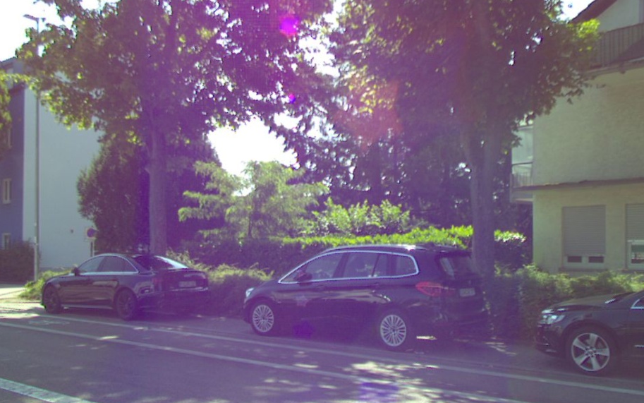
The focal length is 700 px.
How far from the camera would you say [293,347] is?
1122 cm

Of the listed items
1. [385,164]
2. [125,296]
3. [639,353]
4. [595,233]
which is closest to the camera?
[639,353]

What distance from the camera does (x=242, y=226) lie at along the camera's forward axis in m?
23.5

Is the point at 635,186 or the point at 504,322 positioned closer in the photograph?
the point at 504,322

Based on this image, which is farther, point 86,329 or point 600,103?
point 600,103

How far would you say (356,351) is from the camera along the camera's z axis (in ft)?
36.4

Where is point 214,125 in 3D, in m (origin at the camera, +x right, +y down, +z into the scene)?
(-3.26, -2.23, 21.29)

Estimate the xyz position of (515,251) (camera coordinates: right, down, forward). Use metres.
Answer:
(5.39, 1.37, 19.81)

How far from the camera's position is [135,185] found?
24819 mm

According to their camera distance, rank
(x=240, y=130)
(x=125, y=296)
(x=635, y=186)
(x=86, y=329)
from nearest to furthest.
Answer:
(x=86, y=329) → (x=125, y=296) → (x=635, y=186) → (x=240, y=130)

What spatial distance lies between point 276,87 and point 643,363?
518 inches

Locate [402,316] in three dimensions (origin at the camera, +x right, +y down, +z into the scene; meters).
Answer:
(1.22, 1.70, 10.70)

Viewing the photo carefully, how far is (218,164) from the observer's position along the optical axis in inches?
1054

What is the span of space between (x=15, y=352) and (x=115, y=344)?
181cm

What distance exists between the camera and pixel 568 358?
919cm

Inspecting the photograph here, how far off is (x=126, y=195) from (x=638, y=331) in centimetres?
1940

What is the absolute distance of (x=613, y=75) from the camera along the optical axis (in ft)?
60.4

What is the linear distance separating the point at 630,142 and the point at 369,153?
16.9 m

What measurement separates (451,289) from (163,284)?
6683 mm

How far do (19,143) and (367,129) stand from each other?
56.6 ft

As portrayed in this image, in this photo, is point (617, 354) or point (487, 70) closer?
point (617, 354)

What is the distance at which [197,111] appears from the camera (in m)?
20.9

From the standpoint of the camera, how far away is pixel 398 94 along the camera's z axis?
15.7 meters
